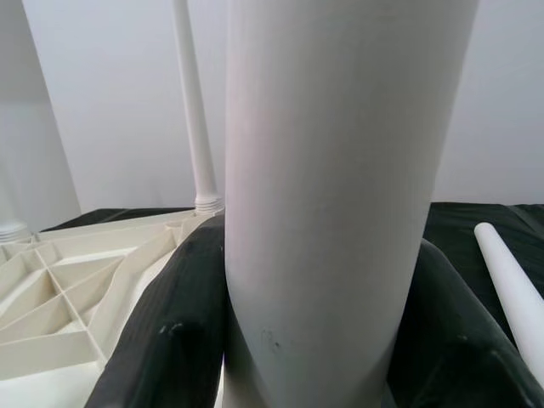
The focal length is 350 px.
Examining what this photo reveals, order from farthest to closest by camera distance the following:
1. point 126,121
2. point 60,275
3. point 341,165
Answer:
point 126,121 → point 60,275 → point 341,165

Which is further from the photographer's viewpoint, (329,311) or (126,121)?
(126,121)

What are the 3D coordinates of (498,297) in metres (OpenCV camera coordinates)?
(0.229, 0.098, 0.343)

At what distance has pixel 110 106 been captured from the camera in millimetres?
803

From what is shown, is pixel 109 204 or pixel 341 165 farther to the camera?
pixel 109 204

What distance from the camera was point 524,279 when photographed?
0.336m

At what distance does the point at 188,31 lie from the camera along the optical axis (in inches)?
20.09

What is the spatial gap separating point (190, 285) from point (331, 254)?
2.5 centimetres

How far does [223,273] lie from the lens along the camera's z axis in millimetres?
65

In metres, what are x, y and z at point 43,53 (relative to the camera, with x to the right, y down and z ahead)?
(-0.540, -0.350, 0.814)

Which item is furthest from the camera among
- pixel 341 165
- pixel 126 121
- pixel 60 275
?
pixel 126 121

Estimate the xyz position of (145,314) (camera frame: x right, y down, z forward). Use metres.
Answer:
(-0.021, 0.019, 0.057)

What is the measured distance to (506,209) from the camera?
0.623m

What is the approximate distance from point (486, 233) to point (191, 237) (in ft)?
1.632

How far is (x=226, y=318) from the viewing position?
6.4 centimetres

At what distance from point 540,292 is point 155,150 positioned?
0.738 m

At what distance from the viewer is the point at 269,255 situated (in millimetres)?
56

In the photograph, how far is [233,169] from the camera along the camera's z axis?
5.8 cm

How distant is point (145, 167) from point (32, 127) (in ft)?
1.072

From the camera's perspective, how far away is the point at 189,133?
554 millimetres

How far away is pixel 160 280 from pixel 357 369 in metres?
0.039

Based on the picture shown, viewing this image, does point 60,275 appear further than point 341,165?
Yes
